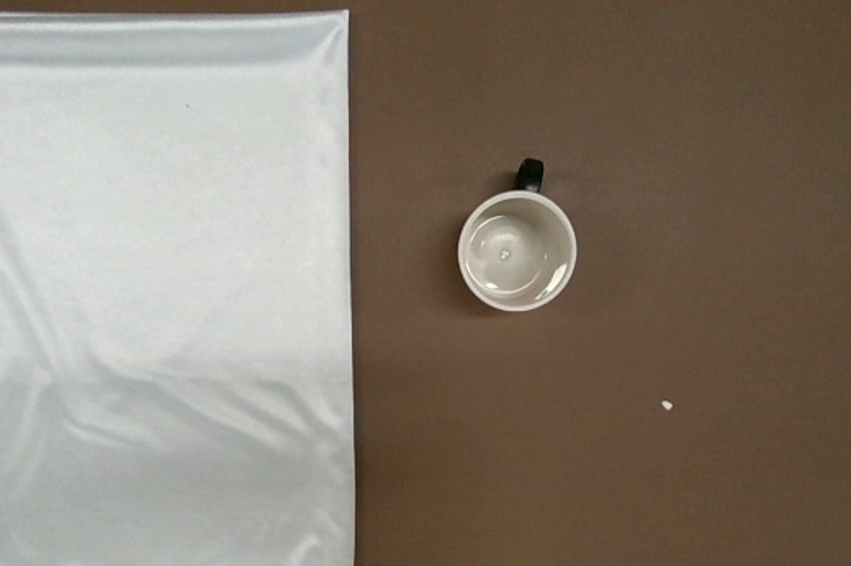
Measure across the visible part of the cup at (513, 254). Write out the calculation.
Physical span ≈ 10.4 cm
Endpoints: (475, 293), (558, 210)
Span in pixels = √((558 - 475)² + (293 - 210)²) = 117 px
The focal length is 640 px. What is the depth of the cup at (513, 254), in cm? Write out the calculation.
Depth = focal length · physical span / span in pixels = 640 · 10.4 / 117 = 56.9 cm
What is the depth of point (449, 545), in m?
0.64
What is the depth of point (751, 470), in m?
0.62
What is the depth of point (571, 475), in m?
0.62
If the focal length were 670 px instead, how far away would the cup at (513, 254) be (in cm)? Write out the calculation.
Depth = focal length · physical span / span in pixels = 670 · 10.4 / 117 = 59.6 cm
